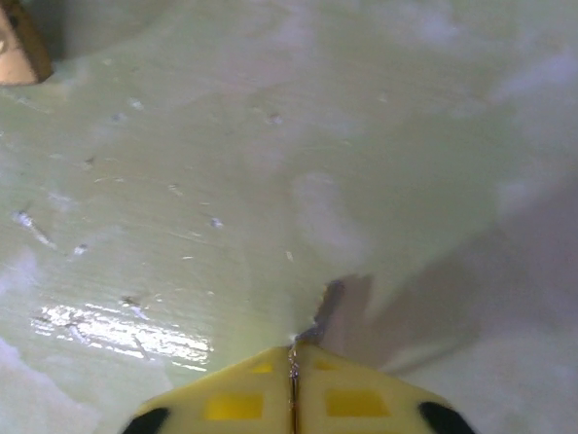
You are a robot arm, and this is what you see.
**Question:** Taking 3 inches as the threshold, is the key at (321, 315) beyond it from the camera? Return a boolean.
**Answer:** True

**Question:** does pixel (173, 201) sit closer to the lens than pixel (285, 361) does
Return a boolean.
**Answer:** False

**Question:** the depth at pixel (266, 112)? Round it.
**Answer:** Pixel (266, 112) sits 4 inches from the camera.

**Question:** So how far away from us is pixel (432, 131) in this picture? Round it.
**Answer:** The distance from the camera to pixel (432, 131) is 4 inches.

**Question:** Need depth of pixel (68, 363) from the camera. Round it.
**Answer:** The z-distance from the camera to pixel (68, 363) is 4 inches.

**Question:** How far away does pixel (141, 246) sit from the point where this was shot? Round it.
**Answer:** From the viewpoint of this photo, pixel (141, 246) is 4 inches away.

